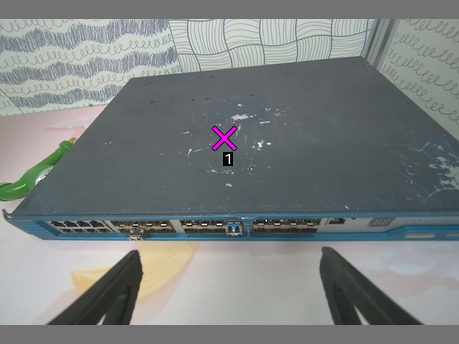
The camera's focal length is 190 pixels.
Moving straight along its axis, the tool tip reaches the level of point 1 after 6.0 in.
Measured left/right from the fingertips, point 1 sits 0.3 in to the left.
